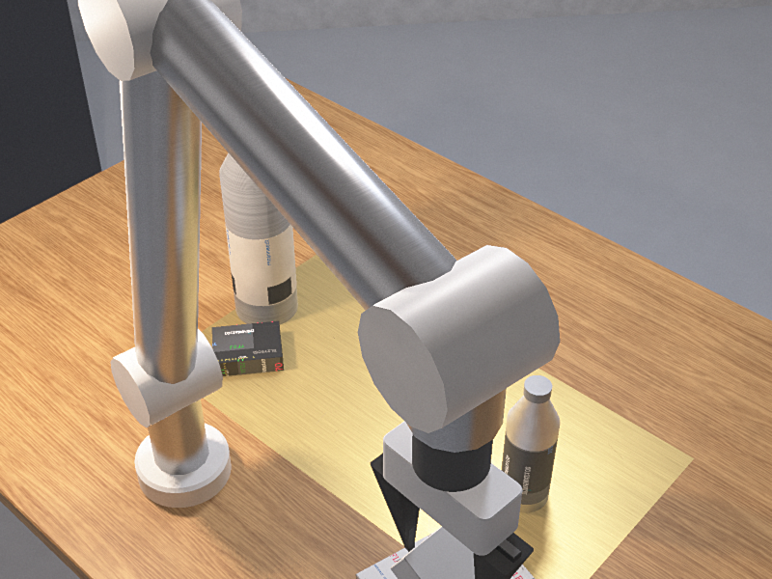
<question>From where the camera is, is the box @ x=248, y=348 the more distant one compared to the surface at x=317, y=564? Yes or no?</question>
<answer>yes</answer>
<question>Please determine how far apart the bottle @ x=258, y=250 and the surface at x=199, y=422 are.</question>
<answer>about 0.27 m</answer>
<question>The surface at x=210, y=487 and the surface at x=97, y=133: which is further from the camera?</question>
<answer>the surface at x=97, y=133</answer>
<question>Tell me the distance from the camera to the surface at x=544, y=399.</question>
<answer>about 1.17 m</answer>
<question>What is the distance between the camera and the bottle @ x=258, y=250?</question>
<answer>about 1.42 m</answer>
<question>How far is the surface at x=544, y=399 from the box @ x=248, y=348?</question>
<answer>about 0.44 m</answer>
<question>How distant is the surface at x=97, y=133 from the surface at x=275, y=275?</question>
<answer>about 2.01 m</answer>
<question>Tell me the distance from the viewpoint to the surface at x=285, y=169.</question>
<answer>about 0.71 m</answer>
